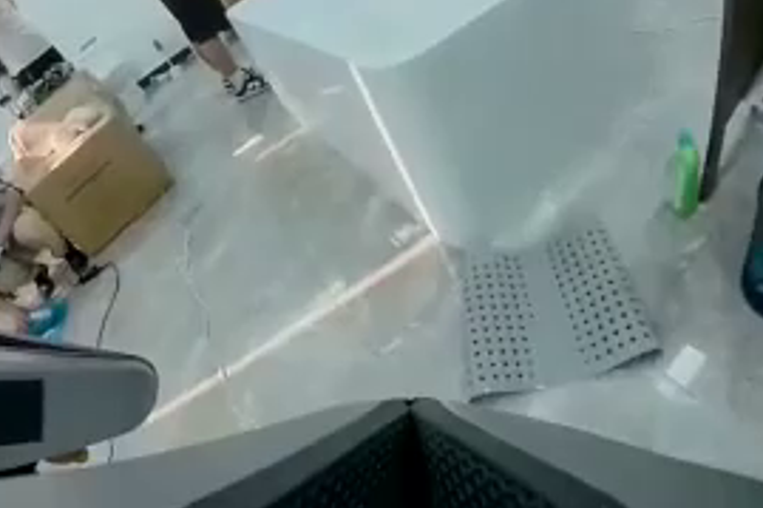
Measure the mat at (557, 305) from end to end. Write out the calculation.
Real size ≈ 38.2 cm
Opposite edges: (463, 332), (635, 284)
Apparent size = √((635 − 463)² + (332 − 284)²) = 179 px
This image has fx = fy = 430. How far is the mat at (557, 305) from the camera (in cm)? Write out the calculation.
Depth = focal length × real size / apparent size = 430 × 38.2 / 179 = 91.8 cm
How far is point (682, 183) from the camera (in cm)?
88.8
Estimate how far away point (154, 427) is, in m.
1.066
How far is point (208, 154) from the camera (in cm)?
210.6
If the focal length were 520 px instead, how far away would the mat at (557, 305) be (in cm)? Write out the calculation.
Depth = focal length × real size / apparent size = 520 × 38.2 / 179 = 111.0 cm
